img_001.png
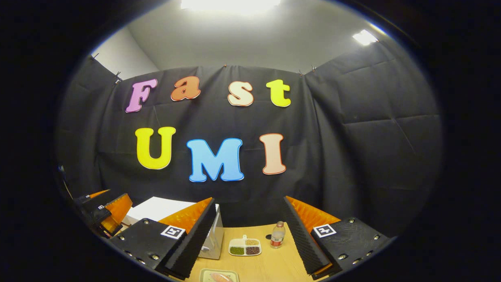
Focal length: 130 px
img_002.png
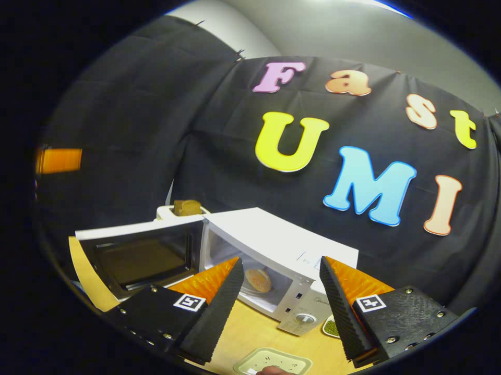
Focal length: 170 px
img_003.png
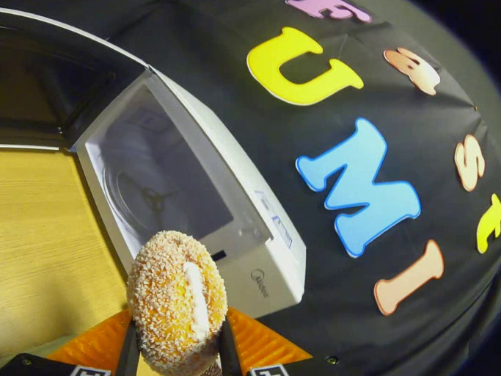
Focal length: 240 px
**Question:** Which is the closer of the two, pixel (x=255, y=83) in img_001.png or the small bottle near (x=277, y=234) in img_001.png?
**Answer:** In the comparison between pixel (x=255, y=83) in img_001.png and the small bottle near (x=277, y=234) in img_001.png, the closer to the camera is the small bottle near (x=277, y=234) in img_001.png.

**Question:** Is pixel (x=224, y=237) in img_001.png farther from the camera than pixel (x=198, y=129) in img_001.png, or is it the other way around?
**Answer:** Seen from the camera, of pixel (x=224, y=237) in img_001.png and pixel (x=198, y=129) in img_001.png the further one is pixel (x=198, y=129) in img_001.png.

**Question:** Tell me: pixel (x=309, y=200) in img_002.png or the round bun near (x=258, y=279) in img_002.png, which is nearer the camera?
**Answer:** Between pixel (x=309, y=200) in img_002.png and the round bun near (x=258, y=279) in img_002.png, the one closer to the camera is the round bun near (x=258, y=279) in img_002.png.

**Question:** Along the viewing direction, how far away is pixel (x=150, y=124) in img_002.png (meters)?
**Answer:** The z-distance from the camera to pixel (x=150, y=124) in img_002.png is 0.900 m.

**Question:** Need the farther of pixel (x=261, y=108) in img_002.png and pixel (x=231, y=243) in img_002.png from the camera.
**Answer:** Comparing pixel (x=231, y=243) in img_002.png and pixel (x=261, y=108) in img_002.png, the more distant object is pixel (x=261, y=108) in img_002.png.

